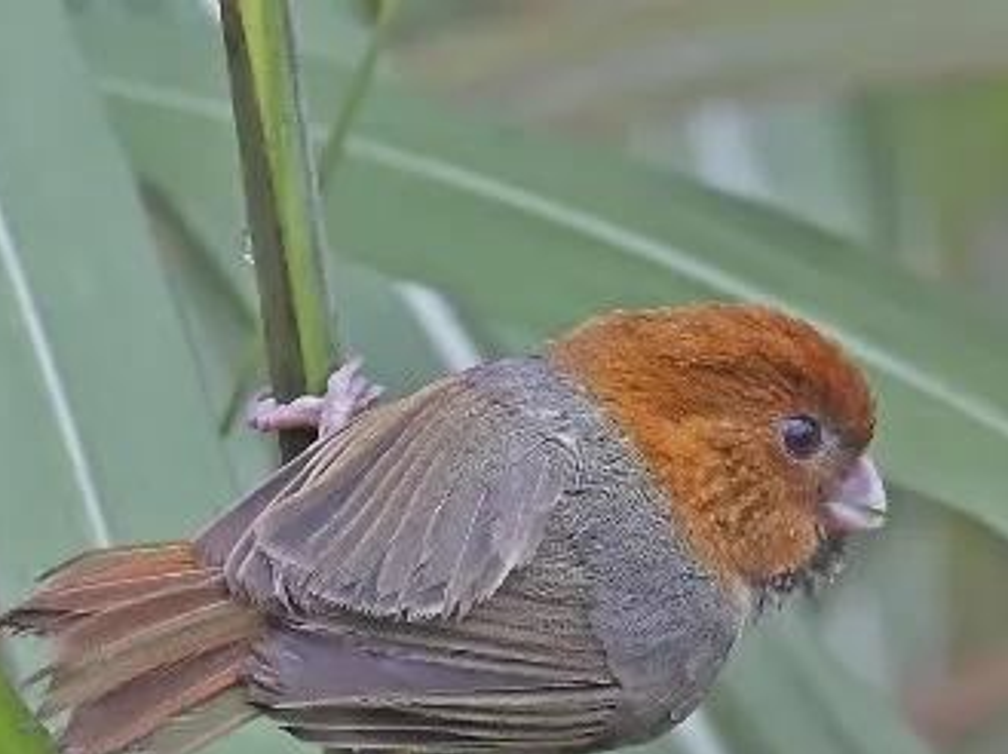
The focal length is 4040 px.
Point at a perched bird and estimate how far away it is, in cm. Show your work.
Location: (482, 556)
Edges: (41, 709), (868, 427)
Apparent span = sqrt((868 - 41)^2 + (709 - 427)^2) = 874 px
Real span ≈ 9.2 cm
Distance from the camera = focal length * real span / apparent span = 4040 * 9.2 / 874 = 42.5 cm
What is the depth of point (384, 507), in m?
0.411
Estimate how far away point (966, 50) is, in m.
0.555
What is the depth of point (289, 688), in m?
0.395
